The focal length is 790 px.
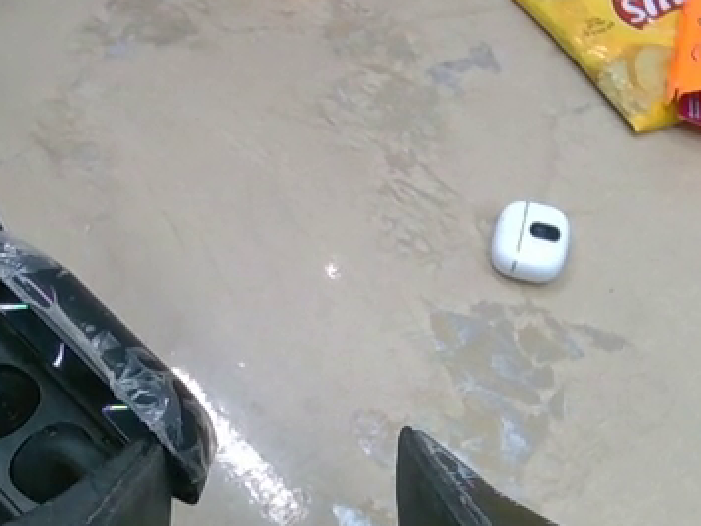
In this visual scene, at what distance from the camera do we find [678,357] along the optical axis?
1.548ft

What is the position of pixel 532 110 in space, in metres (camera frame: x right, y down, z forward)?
(0.128, -0.106, 0.584)

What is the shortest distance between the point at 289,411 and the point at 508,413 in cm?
12.4

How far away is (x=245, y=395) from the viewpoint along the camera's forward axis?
0.447m

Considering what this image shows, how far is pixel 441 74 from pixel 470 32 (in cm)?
5.2

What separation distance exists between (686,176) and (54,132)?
1.436ft

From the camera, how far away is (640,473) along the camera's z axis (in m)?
0.429

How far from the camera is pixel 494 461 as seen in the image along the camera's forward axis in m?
0.430

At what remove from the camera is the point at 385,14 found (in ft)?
2.093

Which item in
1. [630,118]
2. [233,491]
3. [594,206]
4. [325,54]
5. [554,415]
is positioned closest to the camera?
[233,491]

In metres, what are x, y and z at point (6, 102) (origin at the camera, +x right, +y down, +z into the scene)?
(-0.254, -0.119, 0.575)

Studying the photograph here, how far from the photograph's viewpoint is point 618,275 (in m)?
0.504

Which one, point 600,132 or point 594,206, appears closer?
point 594,206

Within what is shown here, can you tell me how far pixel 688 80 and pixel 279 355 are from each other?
0.326 m

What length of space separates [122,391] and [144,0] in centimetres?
57.3

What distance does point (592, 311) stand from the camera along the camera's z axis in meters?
0.488

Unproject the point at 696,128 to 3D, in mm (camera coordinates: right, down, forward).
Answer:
(239, -92, 577)

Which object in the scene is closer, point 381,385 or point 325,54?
point 381,385

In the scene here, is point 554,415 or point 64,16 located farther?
point 64,16

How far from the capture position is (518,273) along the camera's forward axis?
1.605 feet

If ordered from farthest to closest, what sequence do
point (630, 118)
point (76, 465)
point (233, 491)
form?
point (630, 118)
point (233, 491)
point (76, 465)

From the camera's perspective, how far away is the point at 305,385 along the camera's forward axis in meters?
0.452

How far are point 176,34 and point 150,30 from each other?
0.021 metres
